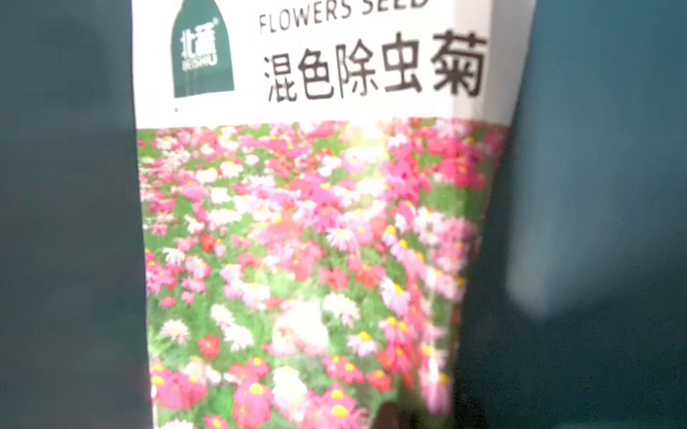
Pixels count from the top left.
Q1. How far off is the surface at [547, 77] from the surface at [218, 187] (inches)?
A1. About 3.1 inches

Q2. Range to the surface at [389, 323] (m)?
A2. About 0.099 metres

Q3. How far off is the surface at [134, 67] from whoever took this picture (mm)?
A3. About 130 millimetres

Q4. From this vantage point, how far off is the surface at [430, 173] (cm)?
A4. About 8.8 centimetres

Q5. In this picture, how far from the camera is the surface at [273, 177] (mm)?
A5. About 111 millimetres

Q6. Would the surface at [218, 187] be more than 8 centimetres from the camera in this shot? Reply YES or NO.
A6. YES

